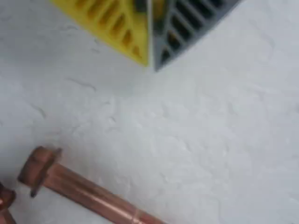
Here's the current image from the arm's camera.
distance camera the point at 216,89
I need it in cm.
15.1 cm
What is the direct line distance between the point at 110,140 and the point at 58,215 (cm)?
5.8 cm
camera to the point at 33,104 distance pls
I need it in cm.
14.2 cm
